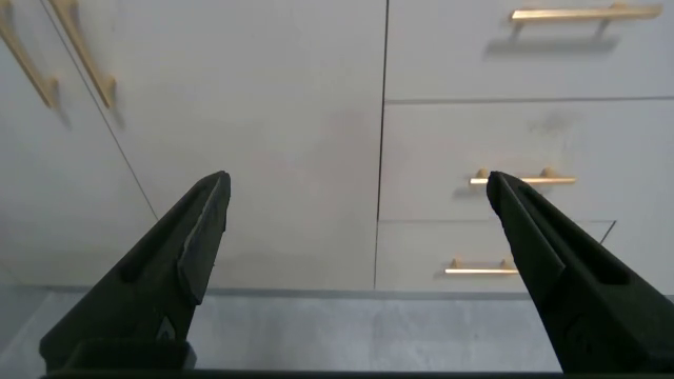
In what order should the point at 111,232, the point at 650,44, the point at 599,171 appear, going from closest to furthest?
the point at 650,44 → the point at 599,171 → the point at 111,232

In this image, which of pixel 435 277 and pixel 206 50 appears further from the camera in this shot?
pixel 435 277

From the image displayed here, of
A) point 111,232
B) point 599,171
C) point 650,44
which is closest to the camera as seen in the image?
point 650,44

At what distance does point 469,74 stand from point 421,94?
0.060 meters

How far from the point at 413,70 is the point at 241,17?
21.0 centimetres

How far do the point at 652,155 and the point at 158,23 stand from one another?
2.269 ft

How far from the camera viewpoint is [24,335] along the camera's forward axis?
0.776m

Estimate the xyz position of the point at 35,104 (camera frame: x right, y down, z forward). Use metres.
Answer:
(-0.426, -0.119, 0.488)

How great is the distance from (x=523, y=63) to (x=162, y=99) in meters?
0.465

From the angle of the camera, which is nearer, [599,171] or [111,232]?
[599,171]

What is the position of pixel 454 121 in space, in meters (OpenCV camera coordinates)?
(0.163, -0.091, 0.471)

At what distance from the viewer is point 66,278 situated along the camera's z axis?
32.59 inches

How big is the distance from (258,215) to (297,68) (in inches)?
11.43

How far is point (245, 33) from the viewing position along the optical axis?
40.1cm

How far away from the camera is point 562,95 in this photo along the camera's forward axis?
442mm

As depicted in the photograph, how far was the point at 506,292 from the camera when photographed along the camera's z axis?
767mm

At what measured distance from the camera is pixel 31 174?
1.927ft

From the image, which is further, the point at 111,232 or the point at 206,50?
the point at 111,232

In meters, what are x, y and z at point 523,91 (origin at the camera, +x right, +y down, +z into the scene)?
(0.240, -0.124, 0.438)

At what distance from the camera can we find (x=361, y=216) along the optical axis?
23.86 inches

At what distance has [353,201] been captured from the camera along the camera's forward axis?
0.582m

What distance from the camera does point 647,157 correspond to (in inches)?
19.86

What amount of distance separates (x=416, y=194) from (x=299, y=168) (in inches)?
7.64
